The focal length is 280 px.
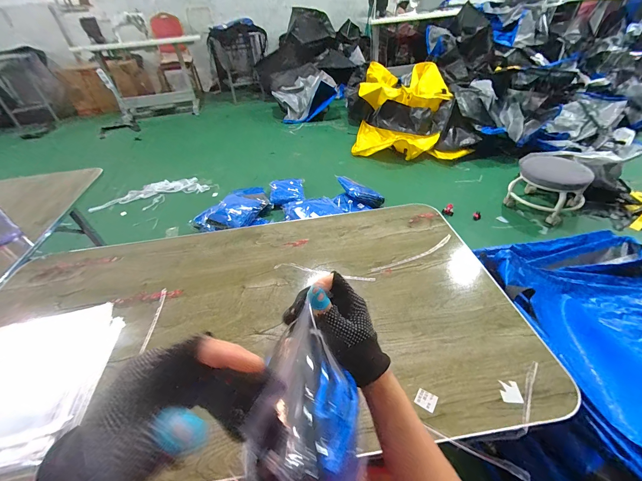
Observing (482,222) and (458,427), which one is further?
(482,222)

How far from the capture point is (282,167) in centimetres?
205.2

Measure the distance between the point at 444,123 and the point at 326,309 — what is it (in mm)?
2227

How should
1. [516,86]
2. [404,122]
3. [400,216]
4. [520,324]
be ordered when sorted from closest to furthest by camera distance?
[520,324], [400,216], [516,86], [404,122]

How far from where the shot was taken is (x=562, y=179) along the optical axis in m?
1.429

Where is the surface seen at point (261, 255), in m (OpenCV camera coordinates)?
(-0.155, 0.040, 0.738)

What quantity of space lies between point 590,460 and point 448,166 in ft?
5.993

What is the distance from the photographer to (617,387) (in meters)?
0.446

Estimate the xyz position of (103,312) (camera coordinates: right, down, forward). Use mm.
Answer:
(-487, 160, 630)

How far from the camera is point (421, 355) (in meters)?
0.509

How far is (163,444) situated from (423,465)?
0.803 ft

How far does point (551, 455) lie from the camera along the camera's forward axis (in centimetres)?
46.1

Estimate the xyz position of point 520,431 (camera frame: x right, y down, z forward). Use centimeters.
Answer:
(28.9, 27.7, 40.9)

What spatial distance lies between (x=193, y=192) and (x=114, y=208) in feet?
1.497

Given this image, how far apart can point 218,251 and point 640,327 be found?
1026 millimetres

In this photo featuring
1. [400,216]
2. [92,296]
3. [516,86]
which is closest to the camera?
[92,296]

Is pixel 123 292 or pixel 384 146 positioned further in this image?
pixel 384 146

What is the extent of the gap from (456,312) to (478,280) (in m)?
0.109

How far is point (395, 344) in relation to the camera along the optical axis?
52.8 centimetres

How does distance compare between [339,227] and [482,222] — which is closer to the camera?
[339,227]

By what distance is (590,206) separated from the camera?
146.5cm

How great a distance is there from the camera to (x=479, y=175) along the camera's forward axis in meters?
1.816

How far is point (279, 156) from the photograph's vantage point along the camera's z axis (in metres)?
2.129
